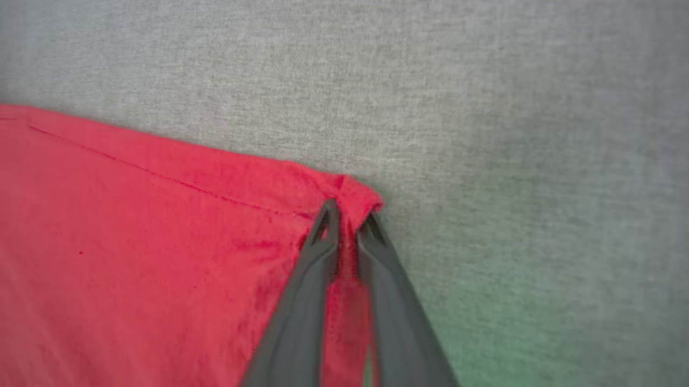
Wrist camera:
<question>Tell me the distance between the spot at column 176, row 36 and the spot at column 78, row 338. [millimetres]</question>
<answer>154 millimetres</answer>
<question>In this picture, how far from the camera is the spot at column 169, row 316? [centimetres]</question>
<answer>11 centimetres</answer>
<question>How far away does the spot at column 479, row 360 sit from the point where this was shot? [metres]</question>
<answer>0.08 metres</answer>
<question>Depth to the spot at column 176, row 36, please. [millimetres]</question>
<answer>120 millimetres</answer>
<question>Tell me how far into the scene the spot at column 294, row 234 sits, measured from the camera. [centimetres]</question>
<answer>10 centimetres</answer>
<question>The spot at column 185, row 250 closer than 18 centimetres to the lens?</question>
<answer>Yep</answer>
